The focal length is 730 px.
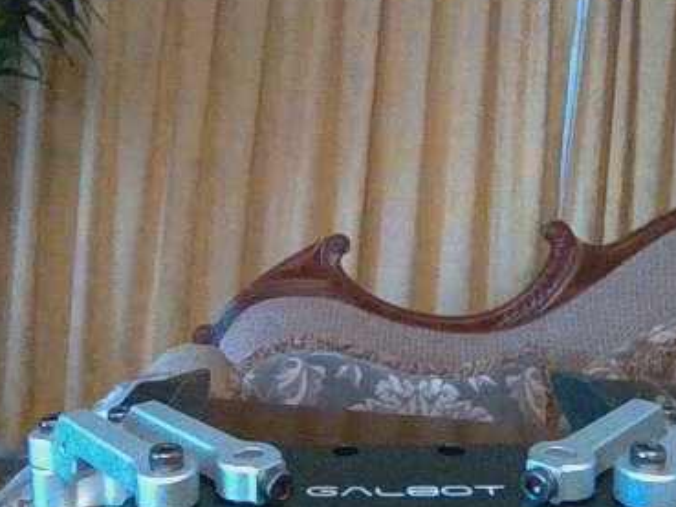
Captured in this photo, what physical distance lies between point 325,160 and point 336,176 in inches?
2.52

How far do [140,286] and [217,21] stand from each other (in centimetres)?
90.5

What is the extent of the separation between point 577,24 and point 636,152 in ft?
1.511

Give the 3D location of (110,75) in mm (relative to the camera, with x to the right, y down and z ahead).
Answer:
(-736, -578, 2317)

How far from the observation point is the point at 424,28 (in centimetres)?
228.5

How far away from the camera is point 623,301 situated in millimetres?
1780

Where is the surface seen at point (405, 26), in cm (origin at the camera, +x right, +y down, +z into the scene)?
(22.0, -73.3, 228.6)

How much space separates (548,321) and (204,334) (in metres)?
0.865

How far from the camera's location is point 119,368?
2390 mm

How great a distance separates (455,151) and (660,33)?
776 mm

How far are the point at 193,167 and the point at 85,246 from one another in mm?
430

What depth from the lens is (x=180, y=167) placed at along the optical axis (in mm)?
2343

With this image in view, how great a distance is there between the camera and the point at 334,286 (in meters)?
1.823

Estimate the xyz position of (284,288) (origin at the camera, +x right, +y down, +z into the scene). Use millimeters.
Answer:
(-132, 85, 1822)

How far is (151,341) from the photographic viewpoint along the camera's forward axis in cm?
240.0

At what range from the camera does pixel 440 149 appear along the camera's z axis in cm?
232.2

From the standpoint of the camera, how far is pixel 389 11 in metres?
2.284

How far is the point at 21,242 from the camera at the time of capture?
233.4 cm
